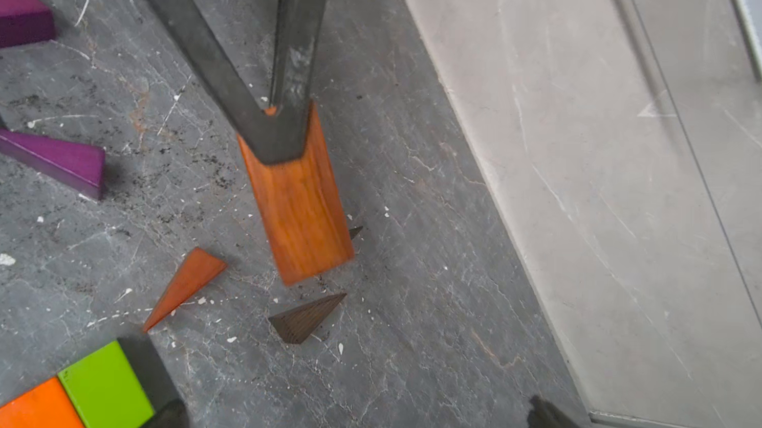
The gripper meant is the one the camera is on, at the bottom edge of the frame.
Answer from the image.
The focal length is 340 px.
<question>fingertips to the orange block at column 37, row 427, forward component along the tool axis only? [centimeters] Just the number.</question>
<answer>5.0</answer>
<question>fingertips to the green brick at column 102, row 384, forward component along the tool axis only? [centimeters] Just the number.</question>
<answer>7.2</answer>
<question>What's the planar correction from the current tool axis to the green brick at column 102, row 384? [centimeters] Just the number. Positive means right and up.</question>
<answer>(-15.1, -7.7)</answer>
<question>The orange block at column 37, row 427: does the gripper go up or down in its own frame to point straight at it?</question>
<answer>down</answer>
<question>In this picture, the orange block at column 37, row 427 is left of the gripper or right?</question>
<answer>left</answer>
